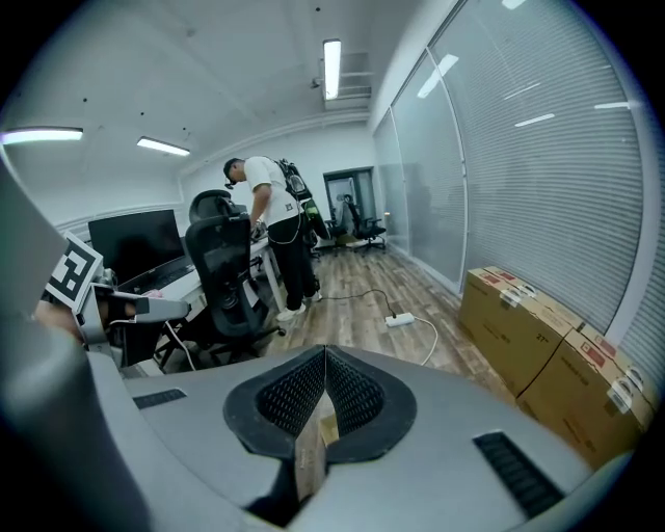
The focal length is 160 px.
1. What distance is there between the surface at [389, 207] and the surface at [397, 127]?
4.6 ft
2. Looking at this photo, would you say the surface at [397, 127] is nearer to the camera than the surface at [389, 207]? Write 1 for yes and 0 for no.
1
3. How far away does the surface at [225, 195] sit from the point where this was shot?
2.3 ft
